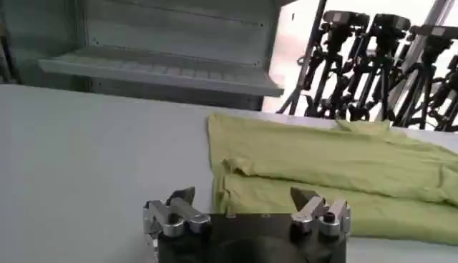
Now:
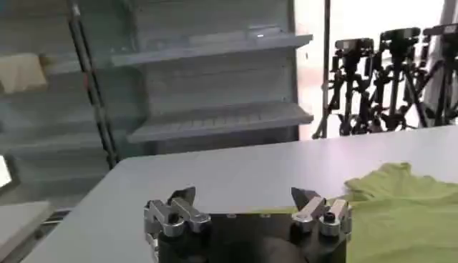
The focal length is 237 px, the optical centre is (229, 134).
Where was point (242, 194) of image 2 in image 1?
[169, 176]
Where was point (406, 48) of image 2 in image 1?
[393, 41]
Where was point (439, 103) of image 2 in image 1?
[402, 107]
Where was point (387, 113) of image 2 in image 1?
[355, 105]
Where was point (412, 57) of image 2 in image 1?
[394, 52]
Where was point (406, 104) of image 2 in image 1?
[373, 101]
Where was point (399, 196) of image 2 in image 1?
[397, 217]
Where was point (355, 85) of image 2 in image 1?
[333, 67]
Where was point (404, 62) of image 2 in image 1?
[386, 55]
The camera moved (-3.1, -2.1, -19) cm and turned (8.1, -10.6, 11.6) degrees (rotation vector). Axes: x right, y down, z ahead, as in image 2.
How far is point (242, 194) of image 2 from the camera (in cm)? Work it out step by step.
Match in image 1: (169, 176)
Lens distortion: small
Without the rotation = (169, 176) rotated by (-8.1, 10.6, -11.6) degrees = (226, 217)
Shift in y = 217 − 194 = 23 px
Pixels from centre = 217 − 134 = 83 px
Depth = (focal length × move down − pixels from centre × move ahead) / shift = (237 × (-2.1) − 83 × (-19)) / 23 = (-497.7 − (-1577)) / 23 = 1079.3 / 23 = 46.9 cm
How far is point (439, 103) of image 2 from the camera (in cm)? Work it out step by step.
Match in image 1: (402, 107)
Lens distortion: small
Without the rotation = (402, 107) rotated by (-8.1, 10.6, -11.6) degrees = (469, 94)
Shift in x = 469 − 439 = 30 px
Pixels from centre = 469 − 229 = 240 px
Depth = (focal length × move right − pixels from centre × move ahead) / shift = (237 × (-3.1) − 240 × (-19)) / 30 = (-734.7 − (-4560)) / 30 = 3825.3 / 30 = 127.5 cm
